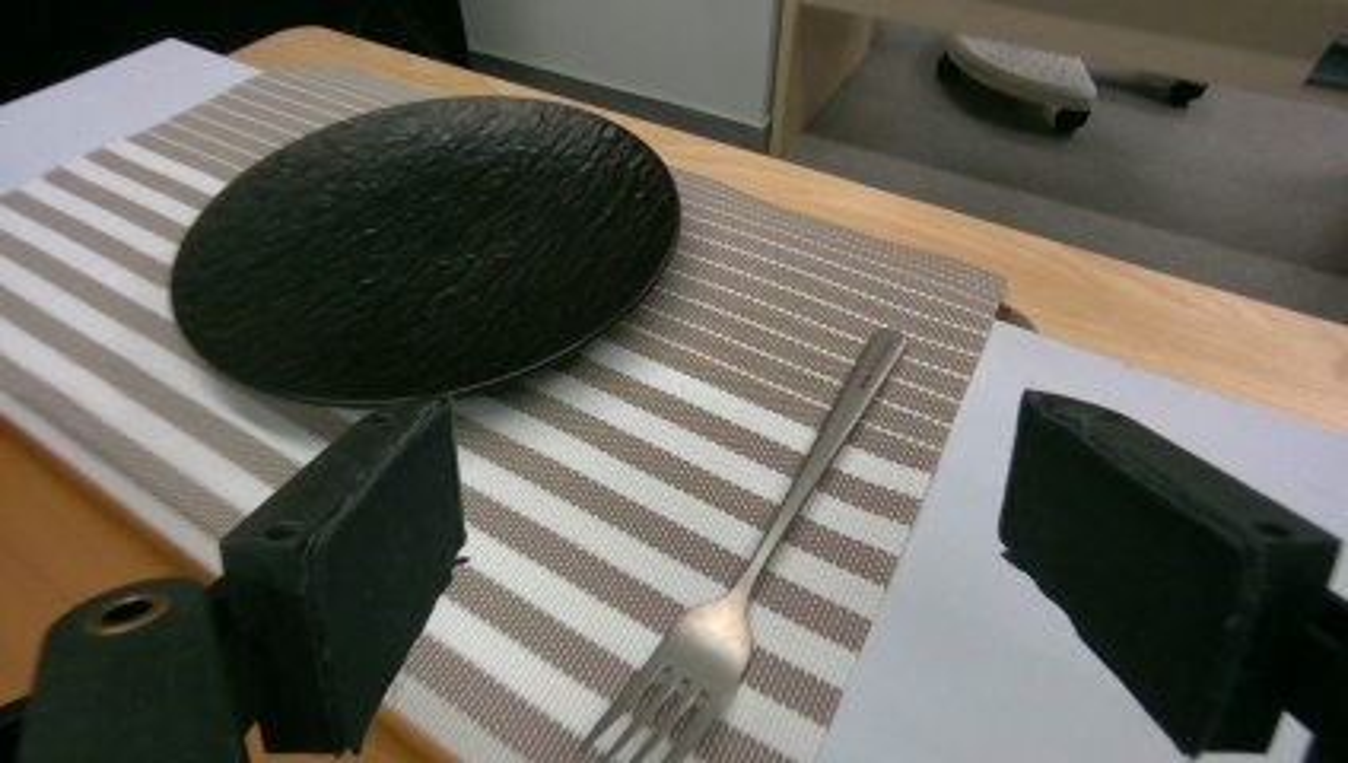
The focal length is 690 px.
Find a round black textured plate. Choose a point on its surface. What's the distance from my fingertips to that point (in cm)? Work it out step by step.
Where the fingertips would meet: at (727, 434), depth ≈ 11.2 cm
Round black textured plate: at (443, 240), depth ≈ 30.5 cm
Ahead = object depth - fingertip depth = 30.5 - 11.2 = 19.3 cm
Right of the fingertips ≈ -11.0 cm
Down from the fingertips ≈ -7.2 cm
Distance = sqrt(ahead^2 + right^2 + down^2) = sqrt(19.3^2 + (-11.0)^2 + (-7.2)^2) = 23.4 cm
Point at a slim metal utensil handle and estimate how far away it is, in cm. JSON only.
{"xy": [885, 344], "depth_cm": 27.1}
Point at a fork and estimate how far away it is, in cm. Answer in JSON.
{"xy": [675, 694], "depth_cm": 18.8}
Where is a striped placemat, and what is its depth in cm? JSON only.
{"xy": [634, 453], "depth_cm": 24.0}
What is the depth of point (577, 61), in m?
1.555
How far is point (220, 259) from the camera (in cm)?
28.3
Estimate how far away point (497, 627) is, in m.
0.200
